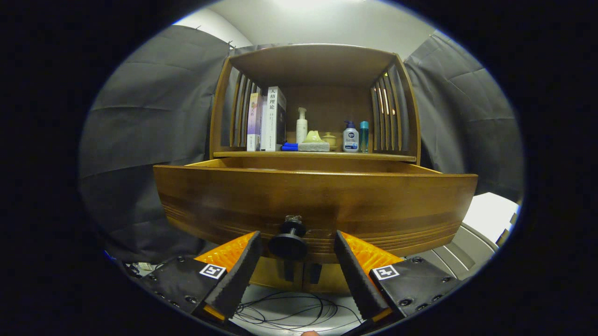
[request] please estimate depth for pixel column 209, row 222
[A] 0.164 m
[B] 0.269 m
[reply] A
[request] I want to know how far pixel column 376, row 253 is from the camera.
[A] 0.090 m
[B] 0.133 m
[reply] A
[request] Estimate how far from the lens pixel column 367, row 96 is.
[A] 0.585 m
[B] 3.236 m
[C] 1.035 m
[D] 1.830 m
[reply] A
